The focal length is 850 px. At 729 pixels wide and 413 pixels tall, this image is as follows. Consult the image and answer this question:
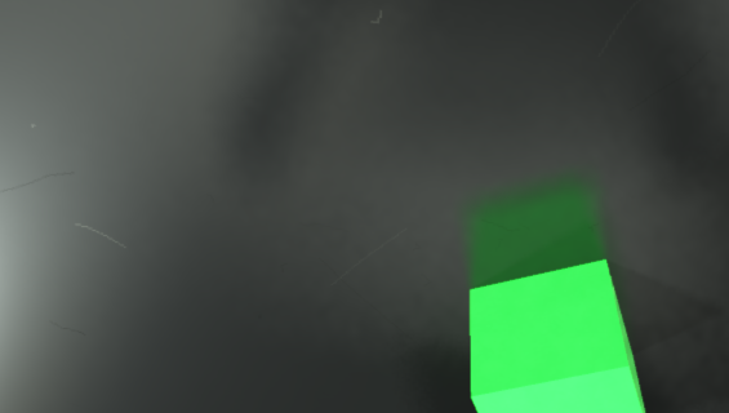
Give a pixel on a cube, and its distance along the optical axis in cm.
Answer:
[558, 377], 13.3 cm

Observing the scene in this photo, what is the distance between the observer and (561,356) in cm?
13.6

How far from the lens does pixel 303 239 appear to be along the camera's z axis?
153 mm

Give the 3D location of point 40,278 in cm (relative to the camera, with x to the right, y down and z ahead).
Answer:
(-6.0, 1.3, 16.4)

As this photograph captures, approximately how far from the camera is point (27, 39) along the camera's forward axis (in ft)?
0.44

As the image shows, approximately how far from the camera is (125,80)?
5.39 inches

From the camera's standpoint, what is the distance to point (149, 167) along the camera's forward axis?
14.7 cm

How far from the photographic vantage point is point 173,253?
15.8cm

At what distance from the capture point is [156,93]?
0.452 feet

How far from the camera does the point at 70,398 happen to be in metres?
0.18
